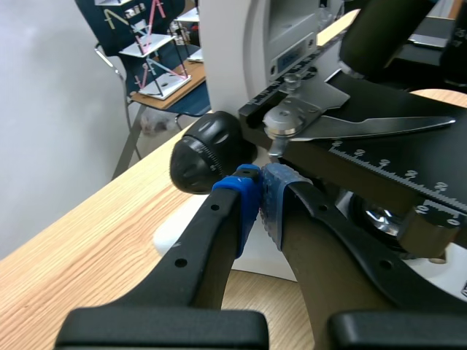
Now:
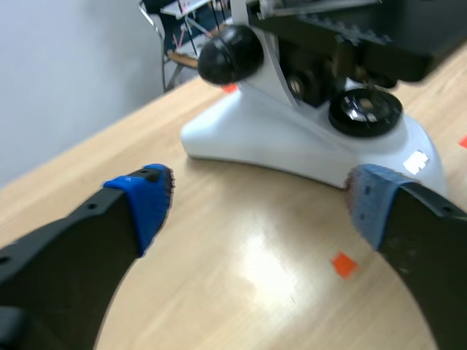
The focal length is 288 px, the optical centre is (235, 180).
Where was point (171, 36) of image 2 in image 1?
[133, 77]
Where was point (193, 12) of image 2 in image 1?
[154, 51]
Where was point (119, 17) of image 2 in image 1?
[74, 61]
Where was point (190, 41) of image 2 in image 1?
[154, 81]
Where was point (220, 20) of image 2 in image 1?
[183, 56]
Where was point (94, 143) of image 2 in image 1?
[43, 243]
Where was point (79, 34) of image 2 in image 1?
[29, 83]
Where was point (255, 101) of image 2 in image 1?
hidden
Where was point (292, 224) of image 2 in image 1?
out of view
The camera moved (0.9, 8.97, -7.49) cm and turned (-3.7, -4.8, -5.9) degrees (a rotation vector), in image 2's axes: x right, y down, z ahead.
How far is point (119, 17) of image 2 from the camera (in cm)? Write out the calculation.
Match in image 1: (74, 61)
Lens distortion: small
Corrected for the turn = (74, 61) rotated by (3.7, 4.8, 5.9) degrees = (114, 29)
Shift in y = 29 - 17 = 12 px
Pixels from centre = 29 - 180 = -151 px
Depth = (focal length · move down - pixels from centre · move ahead) / shift = (288 · 8.97 - (-151) · (-7.49)) / 12 = (2583.36 - 1130.99) / 12 = 1452.37 / 12 = 121.0 cm
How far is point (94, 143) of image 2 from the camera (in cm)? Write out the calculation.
Match in image 1: (43, 243)
Lens distortion: small
Corrected for the turn = (43, 243) rotated by (3.7, 4.8, 5.9) degrees = (74, 204)
Shift in y = 204 - 143 = 61 px
Pixels from centre = 204 - 180 = 24 px
Depth = (focal length · move down - pixels from centre · move ahead) / shift = (288 · 8.97 - 24 · (-7.49)) / 61 = (2583.36 - (-179.76)) / 61 = 2763.12 / 61 = 45.3 cm
